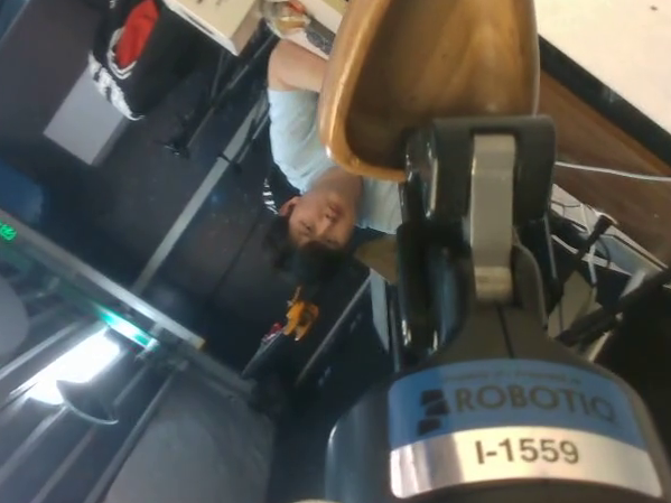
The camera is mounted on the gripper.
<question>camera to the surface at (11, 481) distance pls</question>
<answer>109.3 inches</answer>
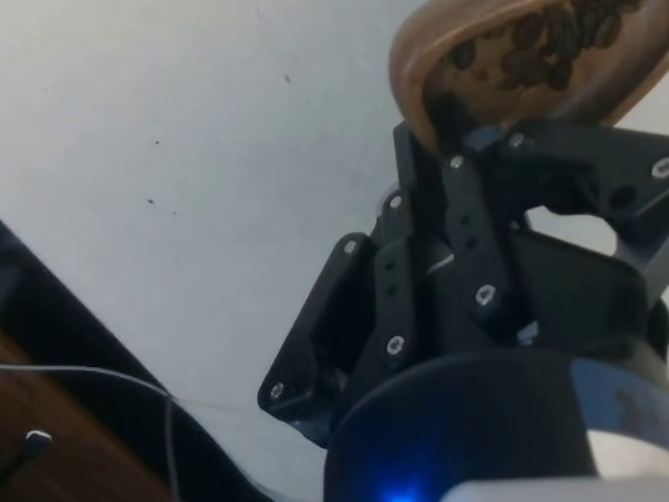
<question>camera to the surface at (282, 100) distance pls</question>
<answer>18.5 inches</answer>
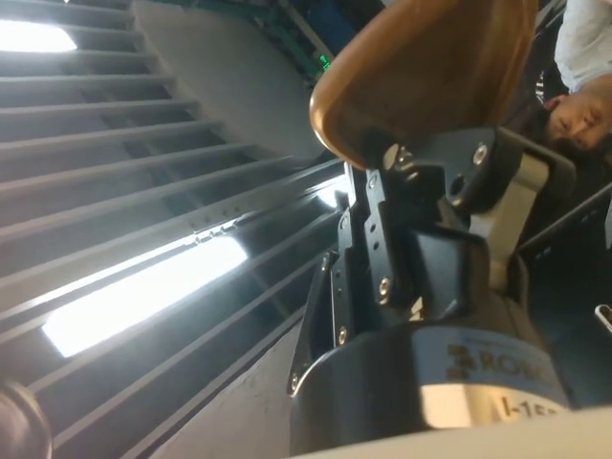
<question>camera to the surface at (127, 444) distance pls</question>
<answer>82.2 inches</answer>
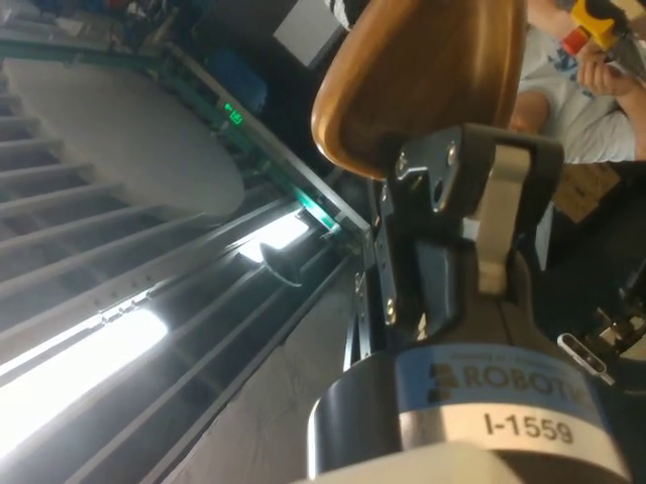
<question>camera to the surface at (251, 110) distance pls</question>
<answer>184.0 inches</answer>
